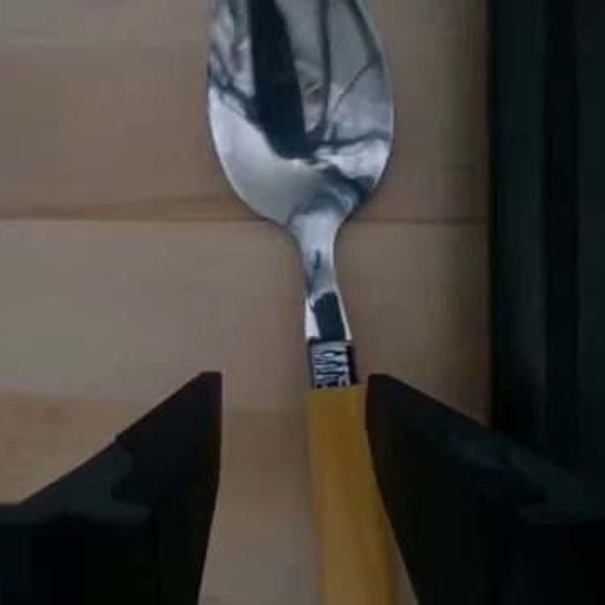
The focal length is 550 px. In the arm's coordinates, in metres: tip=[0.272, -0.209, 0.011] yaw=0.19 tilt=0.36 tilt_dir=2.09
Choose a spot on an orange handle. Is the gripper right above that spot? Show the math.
Orange handle: at (350, 513)
Going straight down, the gripper lands at: (304, 387)
Error right in the image ≈ 0.011 m
Error up in the image ≈ -0.028 m
Image right, in the arm's axes = (cos(yaw), sin(yaw)) = (cos(0.19), sin(0.19)) = (0.982, 0.189)
Image up, in the arm's axes = (-sin(yaw), cos(yaw)) = (-0.189, 0.982)
Move = error right × image right + error up × image up = 0.011 × (0.982, 0.189) + (-0.028) × (-0.189, 0.982) = (0.016, -0.025) m
Goal = tip + move = (0.272, -0.209) + (0.016, -0.025) = (0.288, -0.234) m
Length of the move = √(0.016² + (-0.025)²) = 0.030 m
Lined up (within 0.02 m)? 0.030 ≥ 0.02, so no
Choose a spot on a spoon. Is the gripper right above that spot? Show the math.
Spoon: at (298, 69)
Going straight down, the gripper lands at: (304, 387)
Error right in the image ≈ -0.002 m
Error up in the image ≈ 0.077 m
Image right, in the arm's axes = (cos(yaw), sin(yaw)) = (cos(0.19), sin(0.19)) = (0.982, 0.189)
Image up, in the arm's axes = (-sin(yaw), cos(yaw)) = (-0.189, 0.982)
Move = error right × image right + error up × image up = -0.002 × (0.982, 0.189) + 0.077 × (-0.189, 0.982) = (-0.017, 0.075) m
Goal = tip + move = (0.272, -0.209) + (-0.017, 0.075) = (0.255, -0.134) m
Length of the move = √((-0.017)² + 0.075²) = 0.077 m
Lined up (within 0.02 m)? 0.077 ≥ 0.02, so no
